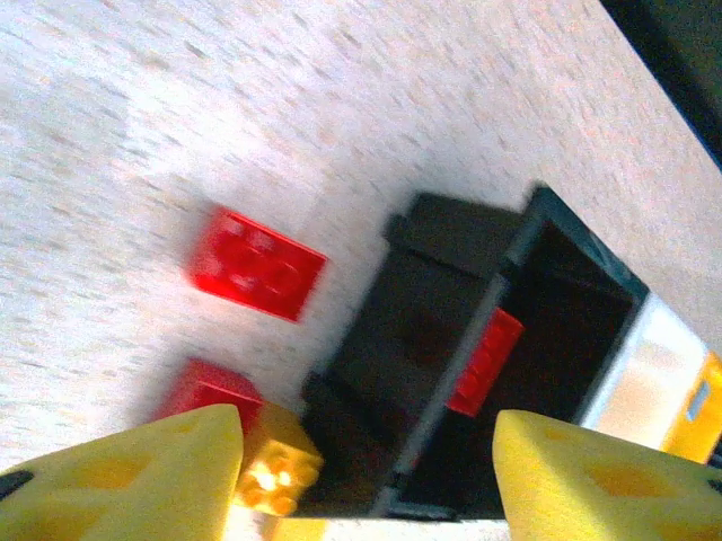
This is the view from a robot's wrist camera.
Picture a shutter sliding down over the image from the top. Which gets covered first: the red sloped plastic brick seen at (244, 264) or the yellow brick seen at (282, 462)? Answer in JSON.
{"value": "the red sloped plastic brick"}
Which way should the red sloped plastic brick seen at (244, 264) slide to reach the nearer side edge of the photo, left or right? Answer in JSON.
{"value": "left"}
